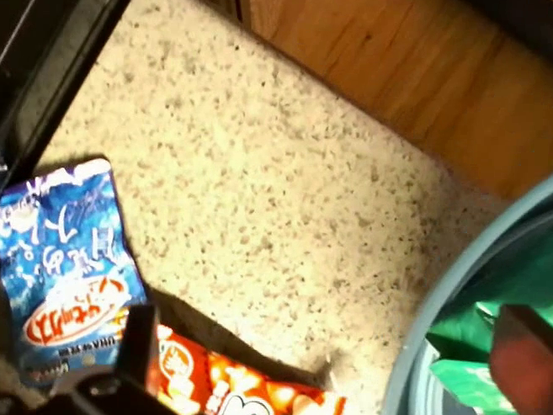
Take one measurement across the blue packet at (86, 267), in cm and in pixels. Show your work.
Physical span ≈ 7.7 cm
Opposite edges: (6, 291), (131, 255)
Apparent span = sqrt((131 - 6)^2 + (291 - 255)^2) = 130 px
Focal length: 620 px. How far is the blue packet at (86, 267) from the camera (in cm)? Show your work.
Depth = focal length * physical span / apparent span = 620 * 7.7 / 130 = 36.7 cm
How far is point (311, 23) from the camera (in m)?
1.130
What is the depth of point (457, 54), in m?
1.119
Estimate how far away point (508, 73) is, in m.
1.118
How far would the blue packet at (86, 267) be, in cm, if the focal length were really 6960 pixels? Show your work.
Depth = focal length * physical span / apparent span = 6960 * 7.7 / 130 = 412.2 cm
